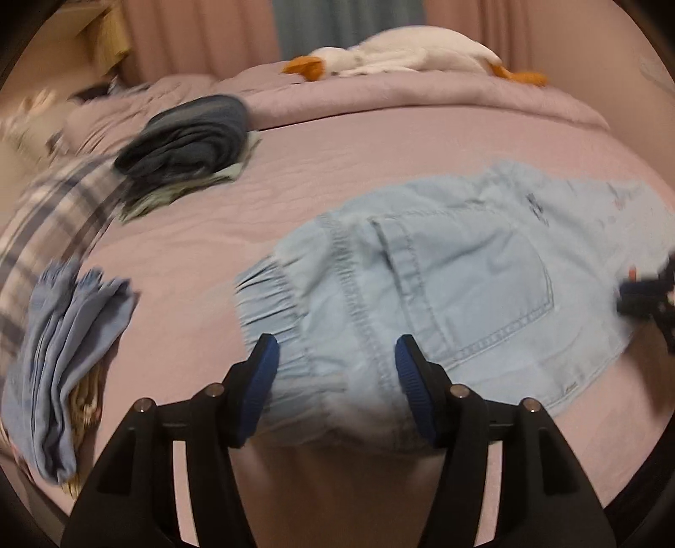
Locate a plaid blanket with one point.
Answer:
[55, 210]

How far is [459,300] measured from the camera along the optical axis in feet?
0.436

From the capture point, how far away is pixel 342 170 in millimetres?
271

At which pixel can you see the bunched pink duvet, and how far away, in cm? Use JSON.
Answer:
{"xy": [422, 101], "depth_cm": 43.6}

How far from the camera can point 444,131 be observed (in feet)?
1.104

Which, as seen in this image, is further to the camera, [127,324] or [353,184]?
[353,184]

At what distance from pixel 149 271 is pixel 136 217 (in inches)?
7.10

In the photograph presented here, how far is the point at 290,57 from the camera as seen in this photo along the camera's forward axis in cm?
88.2

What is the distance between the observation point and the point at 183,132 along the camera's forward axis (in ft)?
0.834

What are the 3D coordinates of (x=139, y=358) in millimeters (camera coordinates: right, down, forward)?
(-149, 61, 141)

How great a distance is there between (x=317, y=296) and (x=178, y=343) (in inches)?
4.21

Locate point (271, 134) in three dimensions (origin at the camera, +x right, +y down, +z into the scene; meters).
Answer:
(-0.129, -0.264, 0.421)

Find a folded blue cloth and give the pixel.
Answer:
[72,349]

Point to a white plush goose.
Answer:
(405, 54)

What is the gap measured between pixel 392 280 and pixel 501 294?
0.222 feet

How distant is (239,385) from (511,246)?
0.557 feet

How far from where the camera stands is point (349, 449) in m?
0.101

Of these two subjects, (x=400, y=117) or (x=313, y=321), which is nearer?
(x=313, y=321)

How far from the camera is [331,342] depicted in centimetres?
12.0

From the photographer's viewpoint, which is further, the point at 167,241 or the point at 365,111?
the point at 365,111

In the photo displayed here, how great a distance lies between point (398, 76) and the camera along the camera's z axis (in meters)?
0.435
